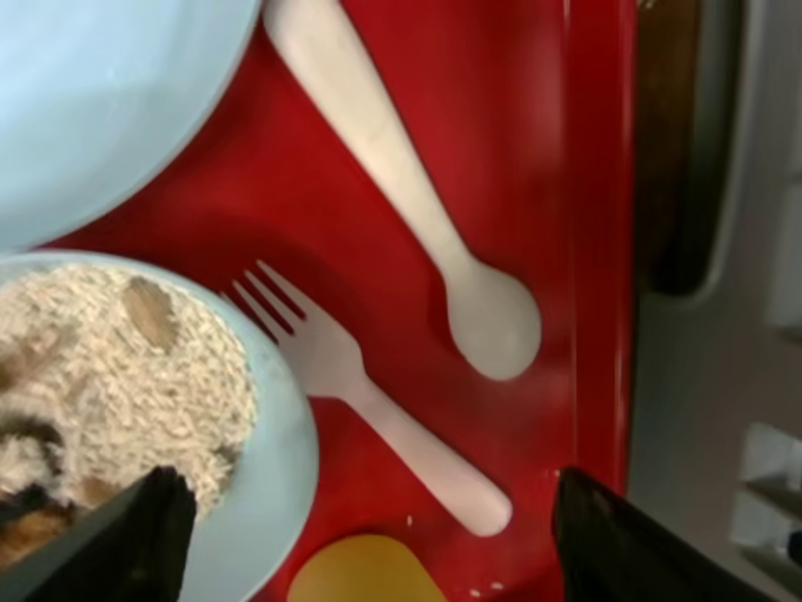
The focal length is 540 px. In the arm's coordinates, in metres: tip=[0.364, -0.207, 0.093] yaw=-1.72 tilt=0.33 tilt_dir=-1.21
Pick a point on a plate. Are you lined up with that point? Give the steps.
Plate: pixel (22, 101)
Where the gripper would land: (292, 325)
Gap right in the image ≈ -0.068 m
Gap up in the image ≈ 0.069 m
Image right, in the arm's axes = (cos(yaw), sin(yaw)) = (cos(-1.72), sin(-1.72)) = (-0.149, -0.989)
Image up, in the arm's axes = (-sin(yaw), cos(yaw)) = (0.989, -0.149)
Move = gap right × image right + gap up × image up = -0.068 × (-0.149, -0.989) + 0.069 × (0.989, -0.149) = (0.078, 0.057) m
Goal = tip + move = (0.364, -0.207) + (0.078, 0.057) = (0.442, -0.150) m
Distance to move = √(0.078² + 0.057²) = 0.097 m
Lined up (within 0.02 m)? 0.097 ≥ 0.02, so no
